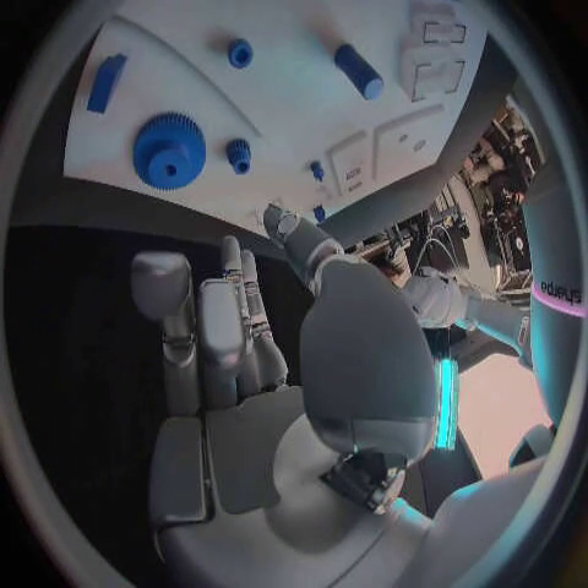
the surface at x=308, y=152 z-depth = 16.4 cm
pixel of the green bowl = Green bowl not found
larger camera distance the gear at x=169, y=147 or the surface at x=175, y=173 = The surface at x=175, y=173
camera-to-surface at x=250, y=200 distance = 20.7 cm
